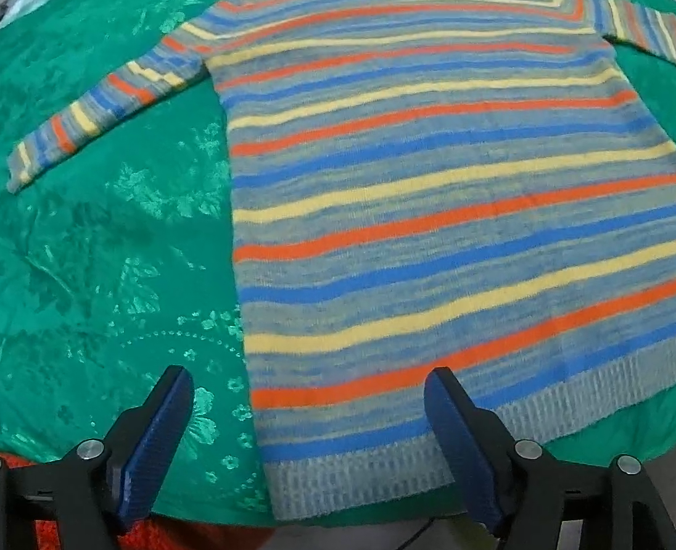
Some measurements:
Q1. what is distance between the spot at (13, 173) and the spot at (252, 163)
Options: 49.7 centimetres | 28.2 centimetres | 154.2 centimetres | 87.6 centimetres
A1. 28.2 centimetres

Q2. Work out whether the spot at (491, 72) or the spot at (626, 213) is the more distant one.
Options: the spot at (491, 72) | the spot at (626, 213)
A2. the spot at (491, 72)

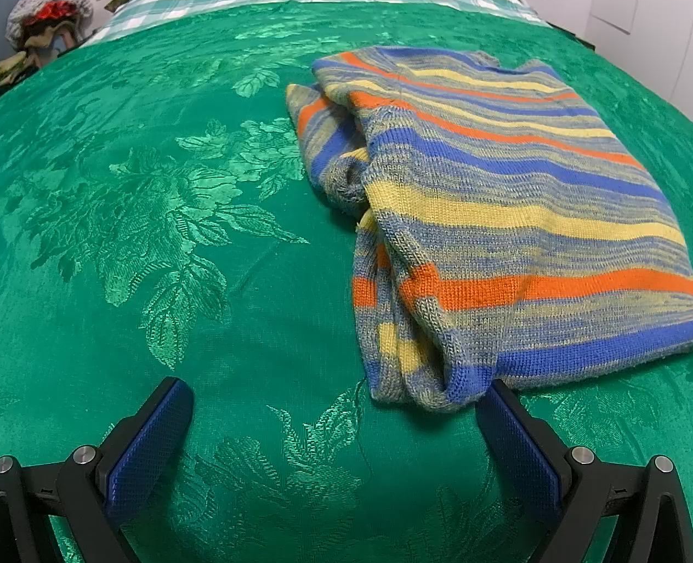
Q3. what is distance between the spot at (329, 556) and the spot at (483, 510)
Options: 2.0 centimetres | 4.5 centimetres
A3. 4.5 centimetres

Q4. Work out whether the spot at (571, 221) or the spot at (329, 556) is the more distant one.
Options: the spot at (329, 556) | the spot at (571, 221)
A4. the spot at (571, 221)

